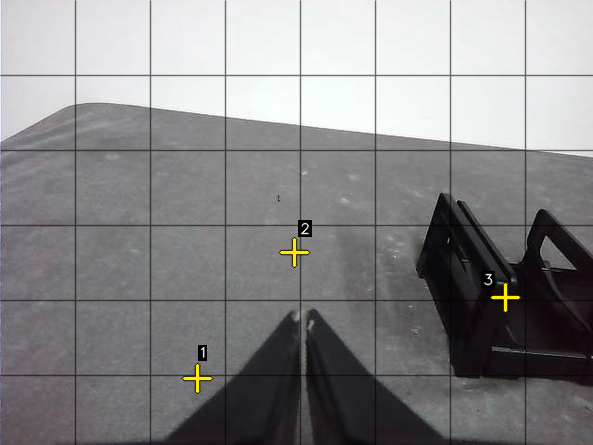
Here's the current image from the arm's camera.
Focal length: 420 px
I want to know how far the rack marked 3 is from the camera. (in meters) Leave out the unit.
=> 0.246
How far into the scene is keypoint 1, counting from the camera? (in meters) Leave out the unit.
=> 0.256
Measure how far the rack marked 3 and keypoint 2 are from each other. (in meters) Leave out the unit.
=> 0.187
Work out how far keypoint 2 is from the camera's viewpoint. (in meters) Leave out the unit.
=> 0.383
